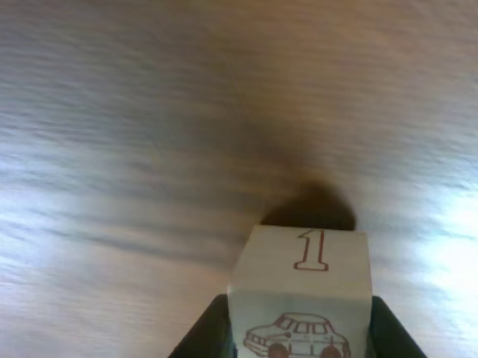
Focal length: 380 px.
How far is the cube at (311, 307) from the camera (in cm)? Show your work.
Real span ≈ 3.0 cm
Edges: (229, 306), (370, 308)
Span in the image = √((370 − 229)² + (308 − 306)²) = 141 px
Depth = focal length × real span / span in the image = 380 × 3.0 / 141 = 8.1 cm
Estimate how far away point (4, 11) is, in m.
0.080
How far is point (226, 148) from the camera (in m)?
0.096
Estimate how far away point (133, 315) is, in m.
0.125
